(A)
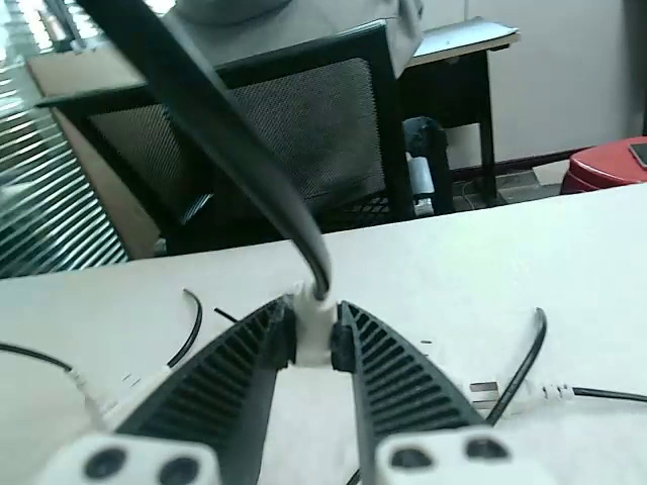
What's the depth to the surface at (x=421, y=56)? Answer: 123.7 centimeters.
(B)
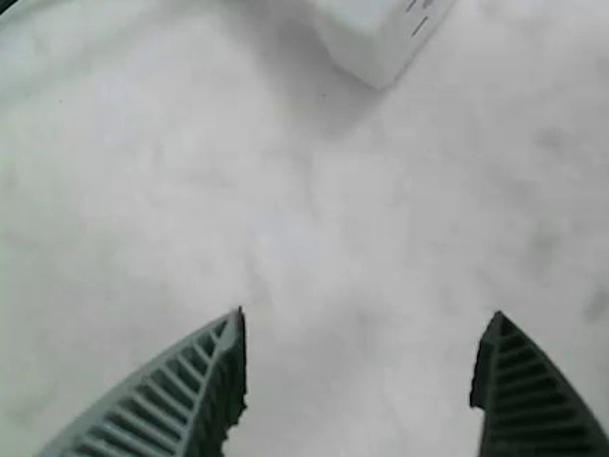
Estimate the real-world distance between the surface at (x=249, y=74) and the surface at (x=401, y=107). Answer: 4.3 centimeters.
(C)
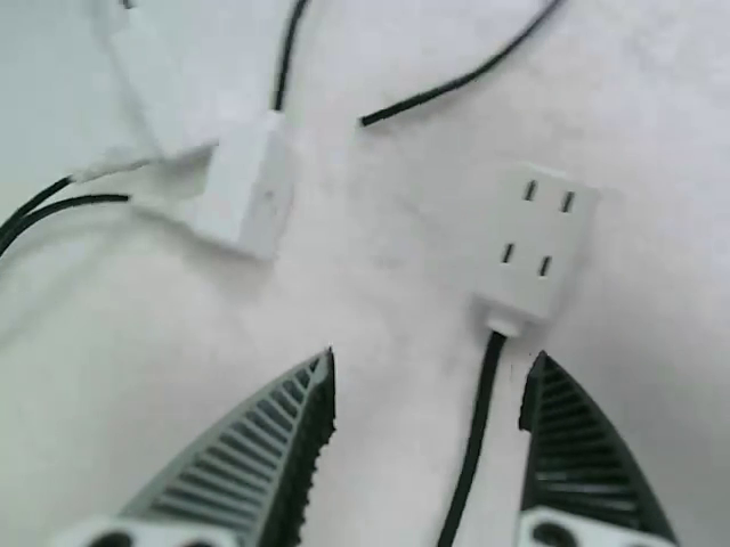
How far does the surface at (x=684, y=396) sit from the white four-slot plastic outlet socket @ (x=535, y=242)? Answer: 6.4 centimeters.
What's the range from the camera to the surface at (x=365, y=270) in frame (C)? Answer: 18.0 centimeters.
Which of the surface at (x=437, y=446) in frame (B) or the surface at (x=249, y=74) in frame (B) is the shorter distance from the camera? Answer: The surface at (x=437, y=446) in frame (B).
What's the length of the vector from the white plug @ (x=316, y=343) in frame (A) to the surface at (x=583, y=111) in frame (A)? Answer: 166.6 centimeters.
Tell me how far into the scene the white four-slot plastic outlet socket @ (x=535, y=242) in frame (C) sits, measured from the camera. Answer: 16.1 centimeters.
